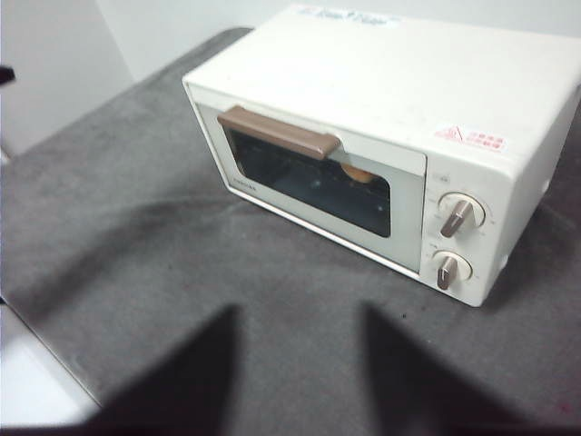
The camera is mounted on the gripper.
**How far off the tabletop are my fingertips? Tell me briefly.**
I'd estimate 29.8 cm.

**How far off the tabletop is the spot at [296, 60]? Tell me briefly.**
Its height is 20.2 cm.

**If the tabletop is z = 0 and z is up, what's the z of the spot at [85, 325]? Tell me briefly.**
Its height is 0.0 cm.

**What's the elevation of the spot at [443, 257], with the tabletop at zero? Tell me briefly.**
Its height is 8.6 cm.

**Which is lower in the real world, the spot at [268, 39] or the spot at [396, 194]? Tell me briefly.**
It's the spot at [396, 194].

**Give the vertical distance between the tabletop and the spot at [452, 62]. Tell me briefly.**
It's 20.1 cm up.

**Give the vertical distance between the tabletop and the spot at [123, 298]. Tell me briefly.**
Its height is 0.0 cm.

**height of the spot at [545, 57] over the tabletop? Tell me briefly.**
Its height is 20.2 cm.

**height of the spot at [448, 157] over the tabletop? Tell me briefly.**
It's 19.8 cm up.

